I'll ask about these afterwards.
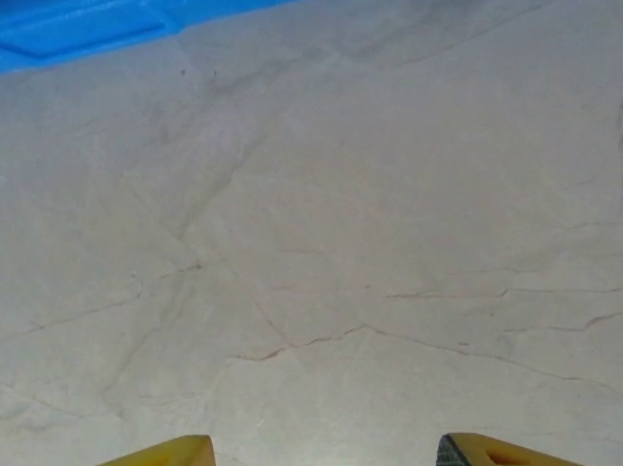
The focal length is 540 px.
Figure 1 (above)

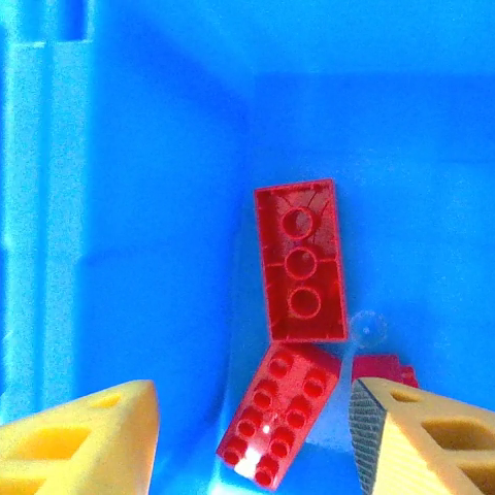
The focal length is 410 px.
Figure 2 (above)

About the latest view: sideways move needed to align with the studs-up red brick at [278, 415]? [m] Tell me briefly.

About 0.012 m to the right, I think.

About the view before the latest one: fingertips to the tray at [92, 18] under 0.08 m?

Nope.

